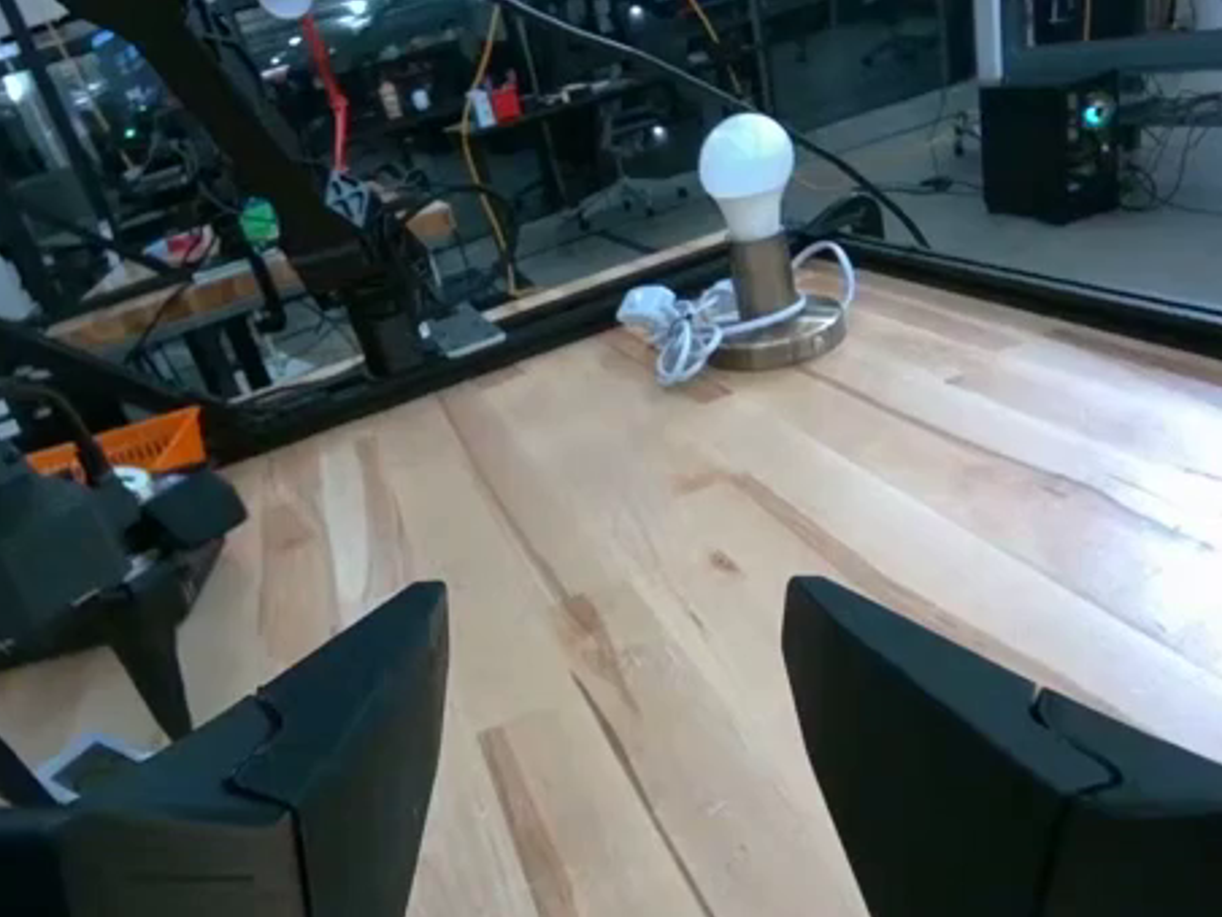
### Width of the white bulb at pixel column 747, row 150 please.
5.8 centimetres

